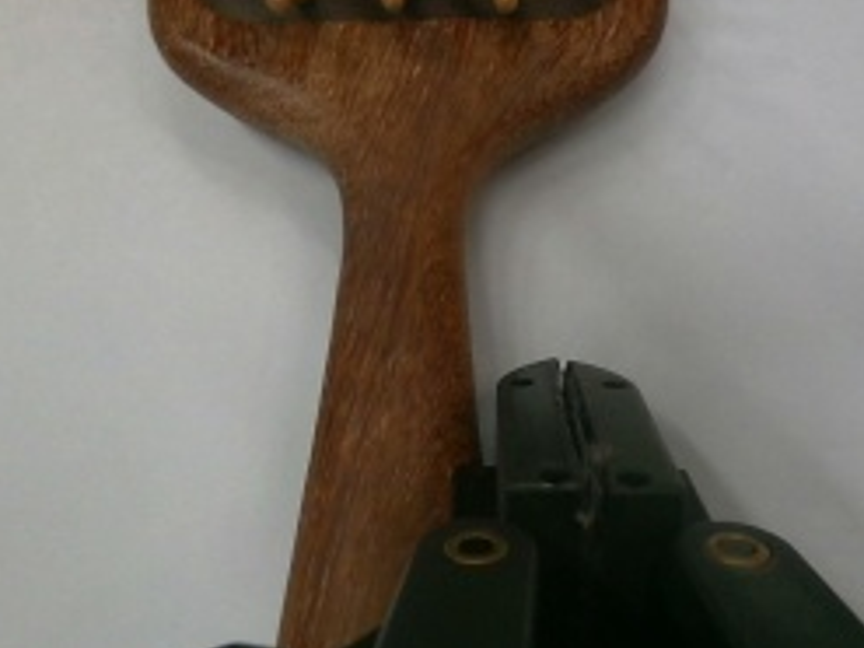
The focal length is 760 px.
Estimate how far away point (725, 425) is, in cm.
11.3
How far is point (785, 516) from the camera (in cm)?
10.9
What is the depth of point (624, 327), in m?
0.117
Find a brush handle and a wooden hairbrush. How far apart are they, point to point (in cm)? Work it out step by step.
Brush handle: at (397, 425), depth ≈ 8.7 cm
Wooden hairbrush: at (407, 68), depth ≈ 10.0 cm
Difference across the image ≈ 4.6 cm
Depth difference = 10.0 − 8.7 = 1.3 cm
Distance = √(difference across the image² + depth difference²) = √(4.6² + 1.3²) = 4.8 cm
